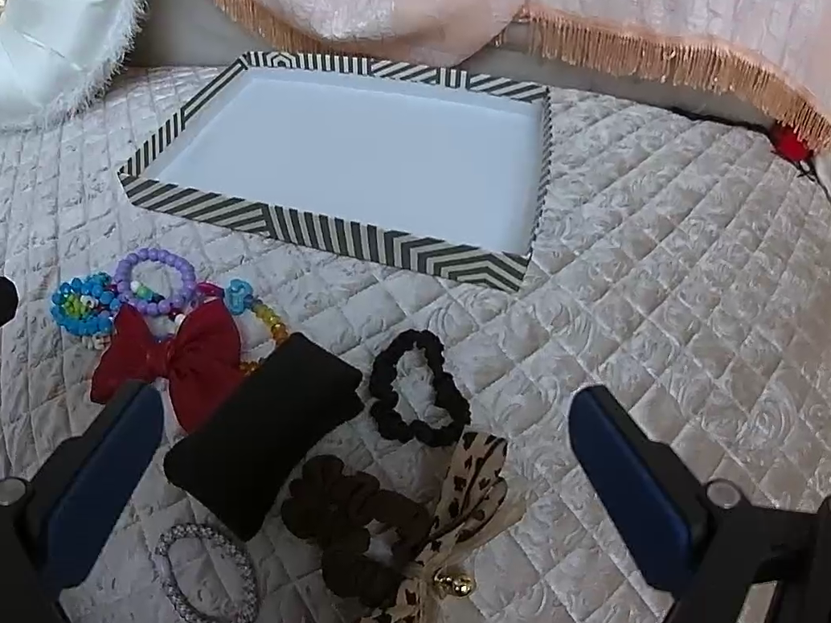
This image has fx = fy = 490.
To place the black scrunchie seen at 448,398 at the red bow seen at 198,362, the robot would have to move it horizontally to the left in the image.
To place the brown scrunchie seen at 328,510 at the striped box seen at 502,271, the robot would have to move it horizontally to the right in the image.
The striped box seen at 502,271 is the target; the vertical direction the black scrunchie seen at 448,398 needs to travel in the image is up.
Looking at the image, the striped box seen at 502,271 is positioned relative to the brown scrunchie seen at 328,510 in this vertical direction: up.
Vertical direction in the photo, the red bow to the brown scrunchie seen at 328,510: down.
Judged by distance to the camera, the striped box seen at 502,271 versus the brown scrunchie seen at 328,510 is farther.
